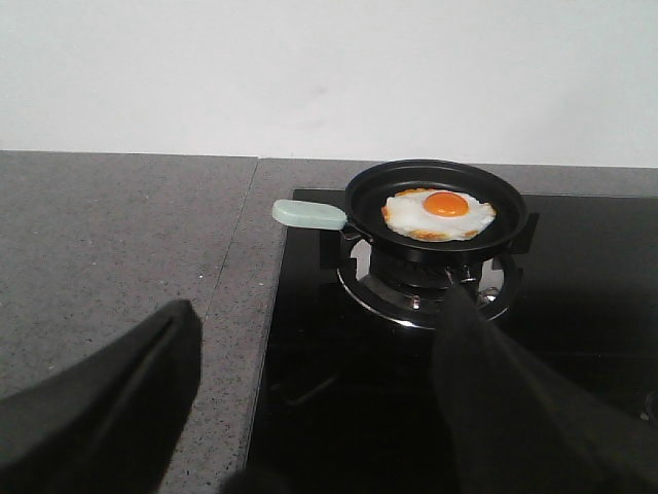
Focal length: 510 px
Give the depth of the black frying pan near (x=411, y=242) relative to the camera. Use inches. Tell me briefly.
It's roughly 16.3 in from the lens.
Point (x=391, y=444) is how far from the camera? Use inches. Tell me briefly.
Roughly 13.9 in.
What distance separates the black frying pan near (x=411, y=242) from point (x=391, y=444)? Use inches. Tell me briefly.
~6.0 in
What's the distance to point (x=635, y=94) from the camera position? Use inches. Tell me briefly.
26.6 in.
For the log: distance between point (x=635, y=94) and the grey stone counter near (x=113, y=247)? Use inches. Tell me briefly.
Just about 26.7 in.
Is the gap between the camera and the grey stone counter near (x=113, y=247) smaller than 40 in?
Yes
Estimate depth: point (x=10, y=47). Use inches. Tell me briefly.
26.3 in or so.
